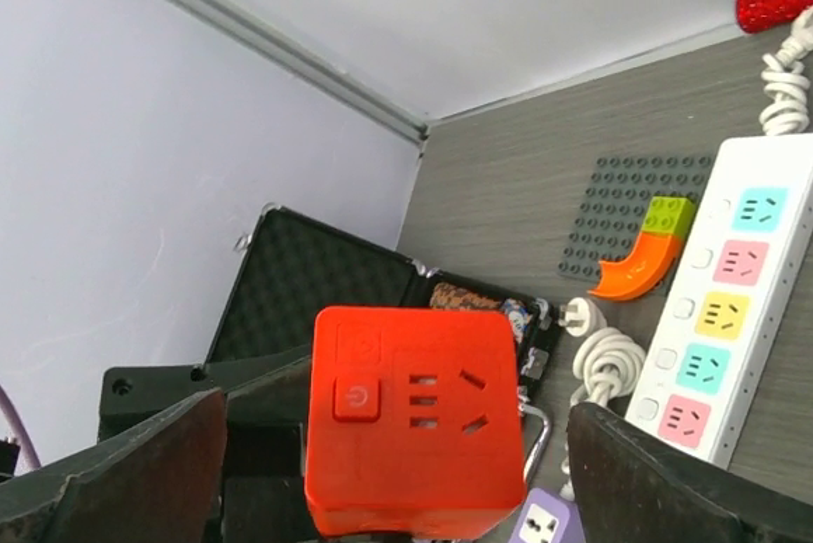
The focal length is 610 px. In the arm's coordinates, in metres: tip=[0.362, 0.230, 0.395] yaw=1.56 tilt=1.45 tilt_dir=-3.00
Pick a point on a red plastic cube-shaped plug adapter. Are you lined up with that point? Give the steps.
Red plastic cube-shaped plug adapter: pixel (414, 452)
Where the gripper would land if lowered vertically: (473, 431)
Offset right in the image ≈ -0.011 m
Offset up in the image ≈ -0.006 m
Image right, in the arm's axes = (cos(yaw), sin(yaw)) = (cos(1.56), sin(1.56)) = (0.011, 1.000)
Image up, in the arm's axes = (-sin(yaw), cos(yaw)) = (-1.000, 0.011)
Move = offset right · image right + offset up · image up = -0.011 · (0.011, 1.000) + (-0.006) · (-1.000, 0.011) = (0.006, -0.011) m
New position = tip + move = (0.362, 0.230) + (0.006, -0.011) = (0.368, 0.219) m
Distance to move = √(0.006² + (-0.011)²) = 0.013 m
Lined up (within 0.02 m)? 0.013 < 0.02, so yes
